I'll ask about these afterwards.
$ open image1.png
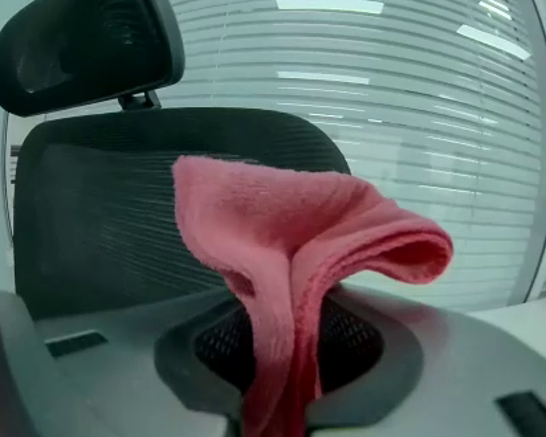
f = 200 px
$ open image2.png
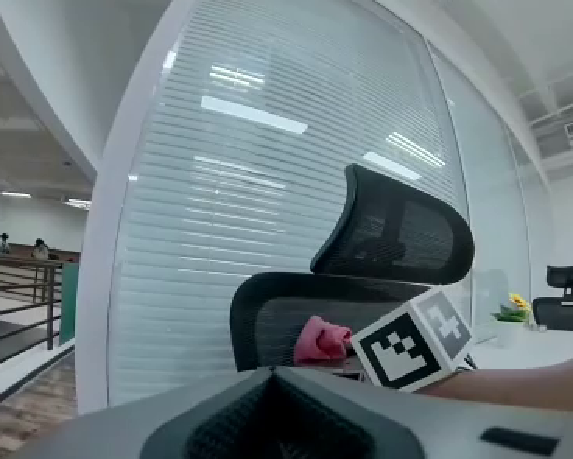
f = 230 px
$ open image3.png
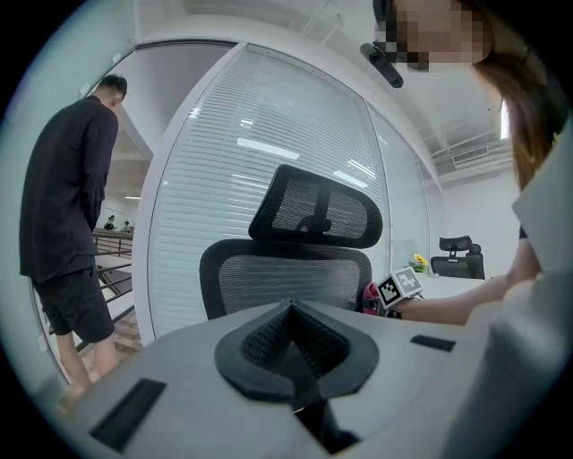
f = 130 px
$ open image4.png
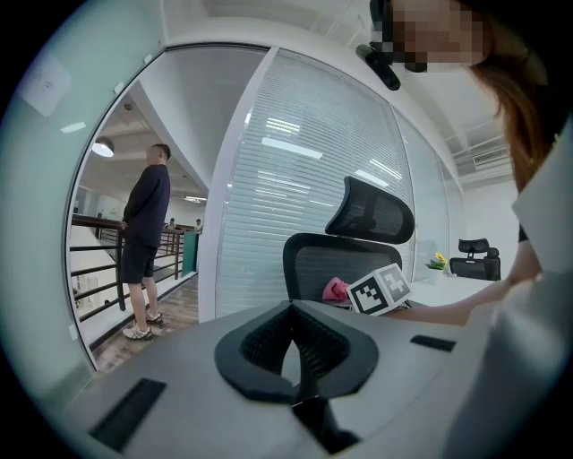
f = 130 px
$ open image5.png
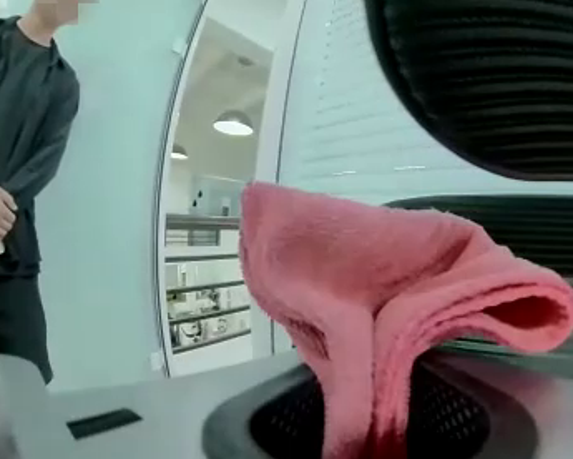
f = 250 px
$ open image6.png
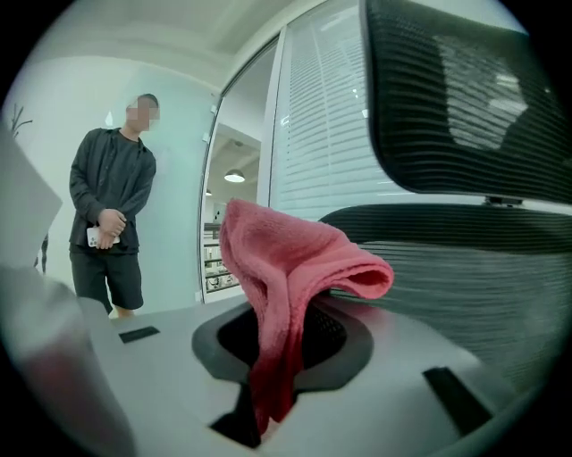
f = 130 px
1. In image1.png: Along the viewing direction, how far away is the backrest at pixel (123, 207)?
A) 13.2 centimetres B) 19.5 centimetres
B
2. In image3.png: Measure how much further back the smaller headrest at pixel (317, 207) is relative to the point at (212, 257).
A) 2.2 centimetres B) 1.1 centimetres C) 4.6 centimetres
C
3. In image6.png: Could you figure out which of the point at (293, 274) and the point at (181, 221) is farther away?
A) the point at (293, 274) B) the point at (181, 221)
B
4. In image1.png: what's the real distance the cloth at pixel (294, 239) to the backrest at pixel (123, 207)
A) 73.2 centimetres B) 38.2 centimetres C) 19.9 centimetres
C
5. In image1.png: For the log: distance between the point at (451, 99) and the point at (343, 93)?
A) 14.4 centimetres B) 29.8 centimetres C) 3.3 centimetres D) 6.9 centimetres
A
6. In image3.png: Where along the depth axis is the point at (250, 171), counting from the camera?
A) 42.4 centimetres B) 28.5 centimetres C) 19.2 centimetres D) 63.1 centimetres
A
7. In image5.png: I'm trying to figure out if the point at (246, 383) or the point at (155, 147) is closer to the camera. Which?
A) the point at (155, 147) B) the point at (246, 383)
B
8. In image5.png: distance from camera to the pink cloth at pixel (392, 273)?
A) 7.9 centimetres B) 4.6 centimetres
A
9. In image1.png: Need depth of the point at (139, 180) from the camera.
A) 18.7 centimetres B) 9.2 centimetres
A
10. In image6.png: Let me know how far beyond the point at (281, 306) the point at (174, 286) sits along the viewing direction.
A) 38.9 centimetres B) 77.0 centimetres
B
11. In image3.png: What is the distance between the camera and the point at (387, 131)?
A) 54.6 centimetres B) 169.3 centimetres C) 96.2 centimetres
C
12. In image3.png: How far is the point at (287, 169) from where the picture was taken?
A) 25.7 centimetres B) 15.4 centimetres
A
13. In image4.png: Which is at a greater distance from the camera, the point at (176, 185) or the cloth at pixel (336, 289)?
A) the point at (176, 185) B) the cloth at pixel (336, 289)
A
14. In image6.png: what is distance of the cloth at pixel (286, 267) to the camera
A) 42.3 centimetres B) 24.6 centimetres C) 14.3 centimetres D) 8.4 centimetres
D
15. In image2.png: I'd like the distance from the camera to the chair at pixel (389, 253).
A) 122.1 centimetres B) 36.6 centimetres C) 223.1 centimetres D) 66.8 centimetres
B
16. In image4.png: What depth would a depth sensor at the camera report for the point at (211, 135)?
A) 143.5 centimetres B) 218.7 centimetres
B
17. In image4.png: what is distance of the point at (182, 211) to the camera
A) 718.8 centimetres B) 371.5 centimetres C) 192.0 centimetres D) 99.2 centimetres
B
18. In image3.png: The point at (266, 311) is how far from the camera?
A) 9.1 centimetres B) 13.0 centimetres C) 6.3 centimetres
A
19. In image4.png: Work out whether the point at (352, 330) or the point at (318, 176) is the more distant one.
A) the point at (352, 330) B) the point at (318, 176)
B
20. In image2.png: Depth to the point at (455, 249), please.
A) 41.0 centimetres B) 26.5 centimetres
A
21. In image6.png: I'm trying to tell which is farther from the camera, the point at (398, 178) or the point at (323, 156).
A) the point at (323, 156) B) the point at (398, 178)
A
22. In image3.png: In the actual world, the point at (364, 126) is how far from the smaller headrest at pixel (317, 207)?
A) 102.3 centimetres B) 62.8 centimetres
A
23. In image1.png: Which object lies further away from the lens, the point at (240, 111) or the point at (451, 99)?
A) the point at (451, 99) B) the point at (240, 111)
A
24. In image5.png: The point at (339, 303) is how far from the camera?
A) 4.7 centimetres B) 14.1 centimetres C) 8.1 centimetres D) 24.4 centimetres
C
